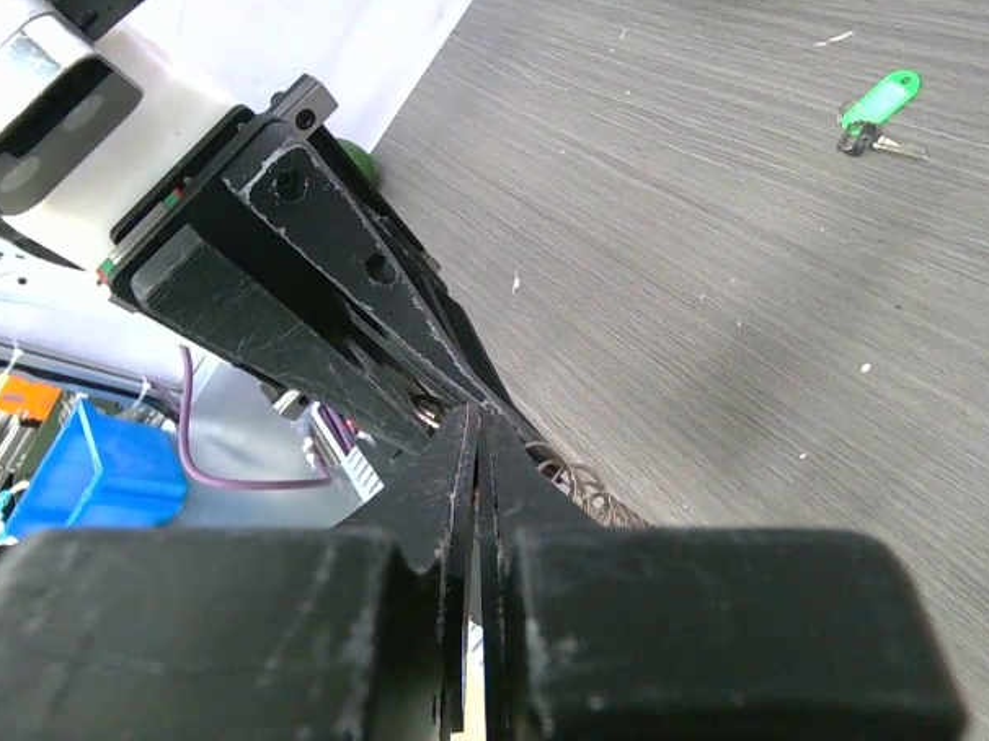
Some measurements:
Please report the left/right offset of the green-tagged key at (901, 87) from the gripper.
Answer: Right 261 mm.
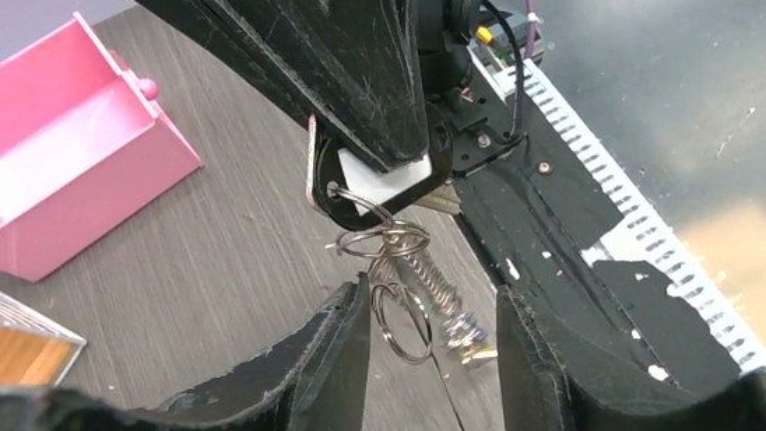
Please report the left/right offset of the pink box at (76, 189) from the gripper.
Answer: Left 274 mm.
